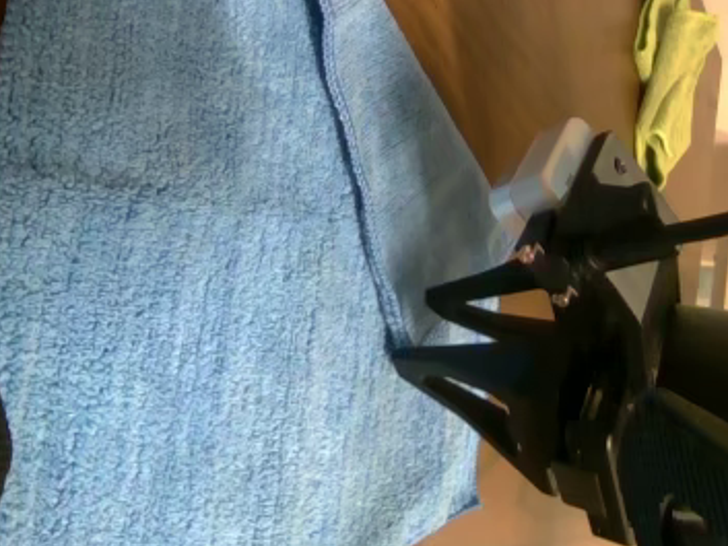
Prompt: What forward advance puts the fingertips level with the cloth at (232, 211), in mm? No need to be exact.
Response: about 127 mm

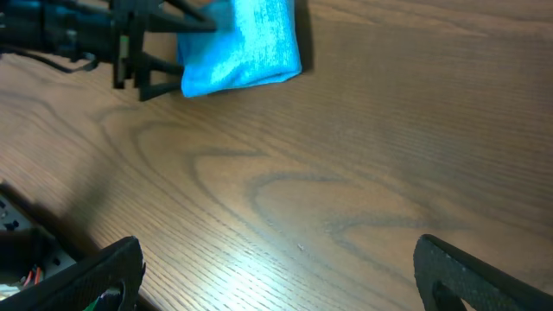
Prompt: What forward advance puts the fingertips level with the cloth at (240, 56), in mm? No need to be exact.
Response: about 263 mm

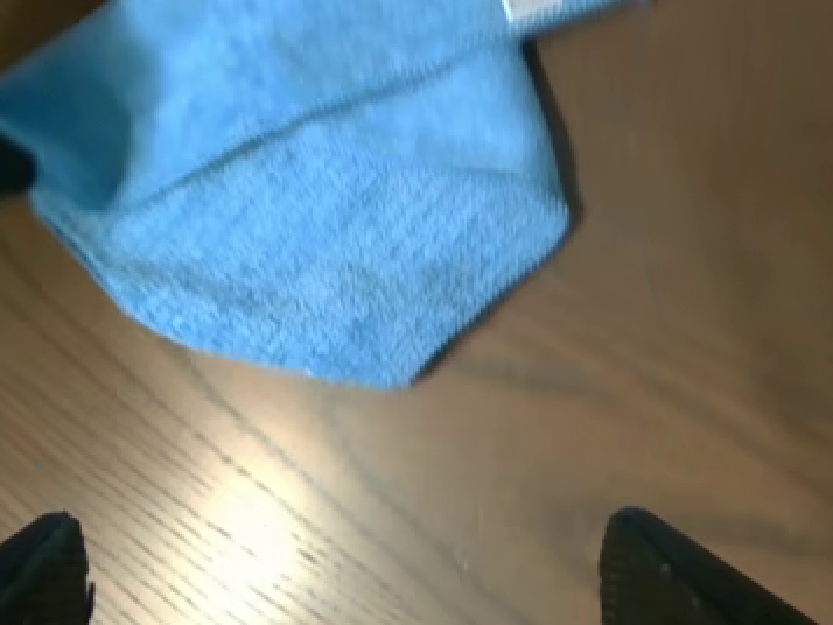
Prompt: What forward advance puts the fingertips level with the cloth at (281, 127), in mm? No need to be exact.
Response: about 231 mm

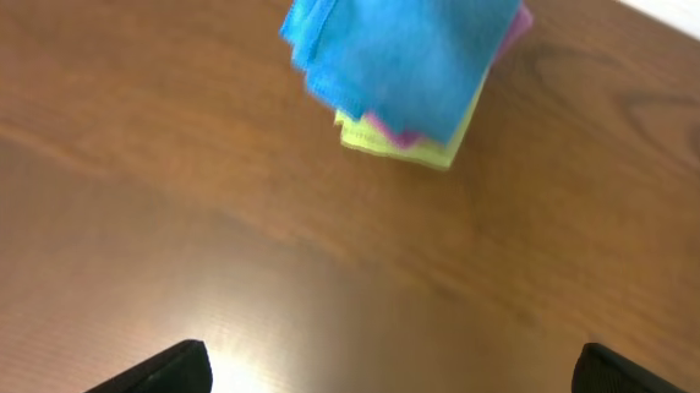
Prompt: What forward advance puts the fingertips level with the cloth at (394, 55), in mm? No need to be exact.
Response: about 227 mm

